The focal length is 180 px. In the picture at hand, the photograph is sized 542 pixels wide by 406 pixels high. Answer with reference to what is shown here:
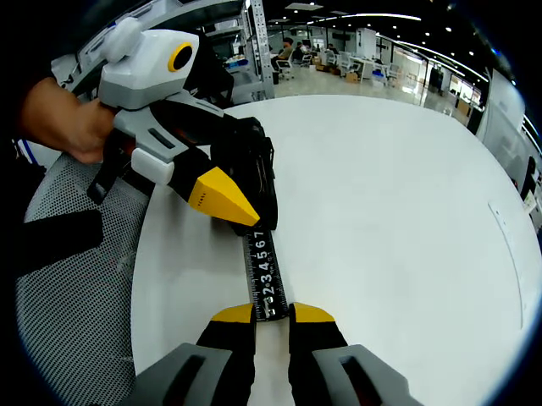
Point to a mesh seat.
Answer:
[69,280]

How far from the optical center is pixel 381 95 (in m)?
2.411

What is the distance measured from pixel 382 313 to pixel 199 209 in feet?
0.541

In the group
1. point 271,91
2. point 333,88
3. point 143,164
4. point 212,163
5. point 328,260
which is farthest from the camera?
point 333,88

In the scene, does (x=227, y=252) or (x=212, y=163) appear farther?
(x=227, y=252)

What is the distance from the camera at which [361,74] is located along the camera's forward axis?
2.696 meters

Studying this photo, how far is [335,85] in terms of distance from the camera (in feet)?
8.820

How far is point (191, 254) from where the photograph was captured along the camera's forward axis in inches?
6.37

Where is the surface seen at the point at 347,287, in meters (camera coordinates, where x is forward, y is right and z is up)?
(0.130, 0.061, -0.059)

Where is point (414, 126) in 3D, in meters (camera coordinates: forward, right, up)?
(0.290, 0.337, 0.213)

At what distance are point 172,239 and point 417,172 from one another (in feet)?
1.110

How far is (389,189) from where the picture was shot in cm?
18.5

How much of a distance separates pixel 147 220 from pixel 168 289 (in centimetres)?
10.8

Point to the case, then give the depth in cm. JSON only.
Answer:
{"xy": [251, 165], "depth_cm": 14.1}

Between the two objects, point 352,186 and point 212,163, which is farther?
point 352,186

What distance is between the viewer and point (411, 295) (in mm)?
114

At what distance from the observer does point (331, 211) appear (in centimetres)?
17.4

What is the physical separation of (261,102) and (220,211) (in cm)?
39.3

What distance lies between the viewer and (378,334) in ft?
0.335
